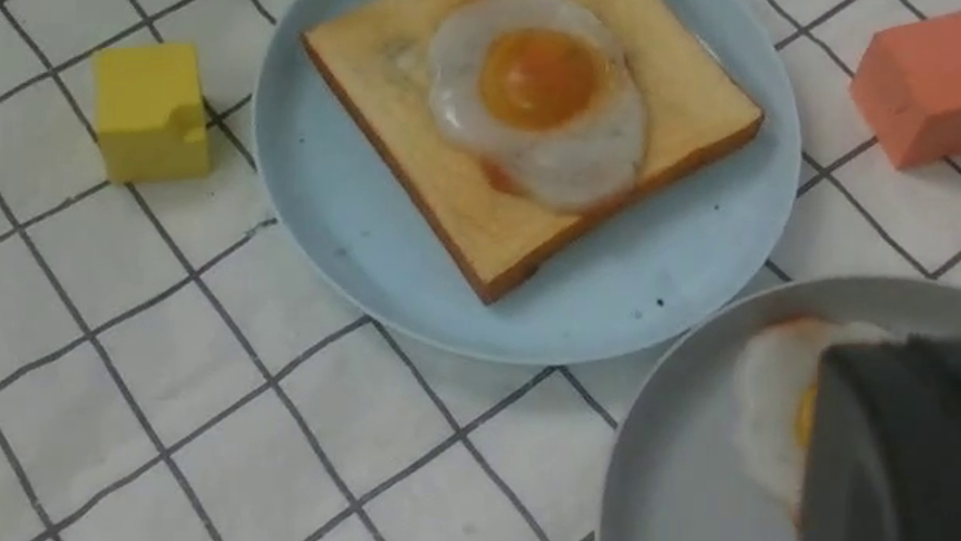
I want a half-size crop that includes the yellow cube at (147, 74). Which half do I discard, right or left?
Right.
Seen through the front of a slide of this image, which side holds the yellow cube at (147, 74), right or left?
Left.
